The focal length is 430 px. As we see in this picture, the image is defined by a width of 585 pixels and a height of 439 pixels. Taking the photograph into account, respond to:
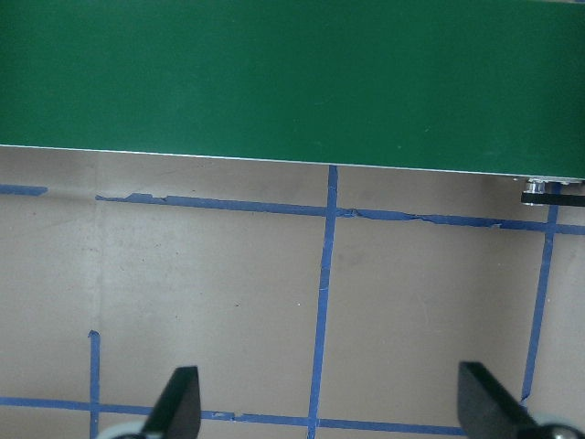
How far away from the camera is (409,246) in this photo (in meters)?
0.457

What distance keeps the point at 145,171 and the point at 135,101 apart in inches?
3.74

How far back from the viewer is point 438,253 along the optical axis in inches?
18.03

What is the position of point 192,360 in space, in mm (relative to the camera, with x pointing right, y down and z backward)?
(-113, 156, -470)

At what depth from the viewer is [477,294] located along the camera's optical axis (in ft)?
1.520

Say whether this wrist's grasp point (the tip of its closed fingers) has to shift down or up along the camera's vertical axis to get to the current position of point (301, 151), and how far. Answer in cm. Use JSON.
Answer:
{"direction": "up", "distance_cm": 11.7}

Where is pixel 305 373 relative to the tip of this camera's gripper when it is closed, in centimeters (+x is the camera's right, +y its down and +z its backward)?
(0.1, 11.4, -31.3)

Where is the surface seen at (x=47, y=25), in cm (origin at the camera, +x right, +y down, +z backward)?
(-21.1, -16.7, -36.2)

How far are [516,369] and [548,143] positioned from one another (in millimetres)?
256

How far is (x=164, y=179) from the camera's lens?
1.468ft

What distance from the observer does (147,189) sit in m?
0.448

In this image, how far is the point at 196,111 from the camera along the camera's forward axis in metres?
0.369

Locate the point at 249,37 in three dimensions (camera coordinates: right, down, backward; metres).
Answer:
(-0.039, -0.156, -0.364)

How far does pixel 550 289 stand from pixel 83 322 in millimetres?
512

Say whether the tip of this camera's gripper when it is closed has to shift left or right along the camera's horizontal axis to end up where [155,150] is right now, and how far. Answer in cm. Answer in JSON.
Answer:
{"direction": "left", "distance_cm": 13.3}

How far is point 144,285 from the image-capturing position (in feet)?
1.510

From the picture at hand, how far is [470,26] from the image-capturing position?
365 millimetres

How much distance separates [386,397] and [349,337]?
0.082m

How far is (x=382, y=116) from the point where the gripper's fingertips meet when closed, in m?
0.265

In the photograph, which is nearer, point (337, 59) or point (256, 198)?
point (337, 59)

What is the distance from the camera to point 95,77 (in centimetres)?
36.7

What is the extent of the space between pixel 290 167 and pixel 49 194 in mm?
256

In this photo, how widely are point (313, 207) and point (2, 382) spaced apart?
15.76 inches

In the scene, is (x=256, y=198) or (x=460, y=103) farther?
(x=256, y=198)

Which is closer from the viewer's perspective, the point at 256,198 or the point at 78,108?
the point at 78,108
